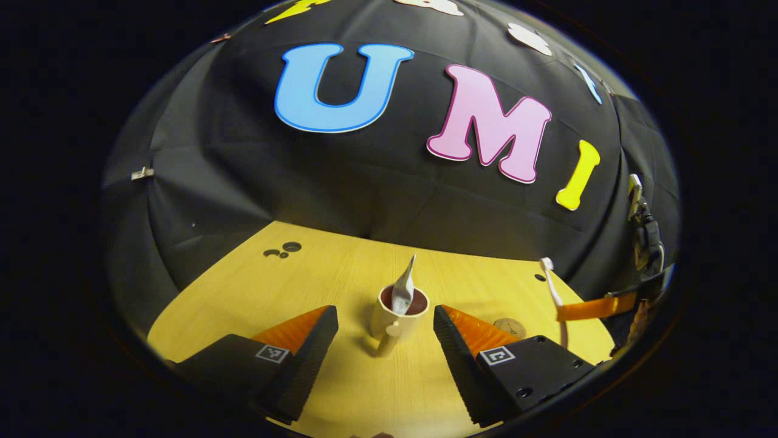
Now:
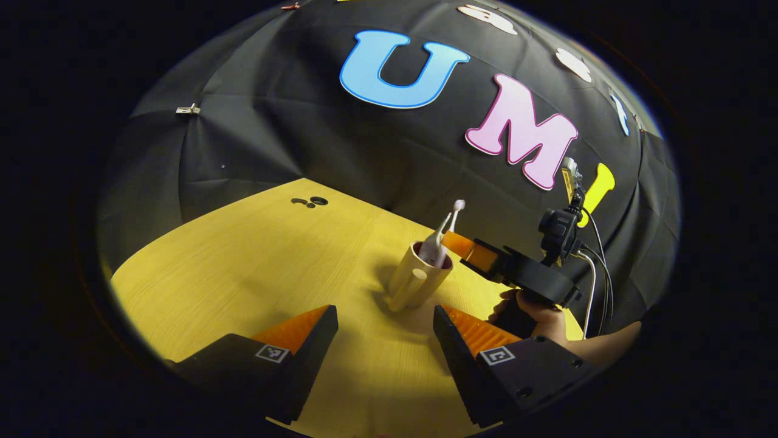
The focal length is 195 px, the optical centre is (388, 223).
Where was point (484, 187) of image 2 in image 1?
[461, 196]
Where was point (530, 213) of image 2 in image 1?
[516, 211]
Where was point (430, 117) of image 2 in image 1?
[382, 134]
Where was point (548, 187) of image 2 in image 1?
[530, 180]
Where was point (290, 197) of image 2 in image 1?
[263, 249]
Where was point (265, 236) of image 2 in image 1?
[246, 302]
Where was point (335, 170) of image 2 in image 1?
[301, 207]
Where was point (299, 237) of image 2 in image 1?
[278, 296]
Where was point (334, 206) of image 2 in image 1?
[308, 249]
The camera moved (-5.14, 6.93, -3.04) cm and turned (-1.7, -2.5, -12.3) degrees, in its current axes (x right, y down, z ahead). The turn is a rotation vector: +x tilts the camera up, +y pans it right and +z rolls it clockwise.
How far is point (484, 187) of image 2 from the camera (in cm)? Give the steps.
Same point in image 1: (461, 196)
Lens distortion: too large to triangulate
Depth ≈ 51.9 cm
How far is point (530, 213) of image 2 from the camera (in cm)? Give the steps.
Same point in image 1: (516, 211)
Lens distortion: too large to triangulate
Depth ≈ 53.5 cm
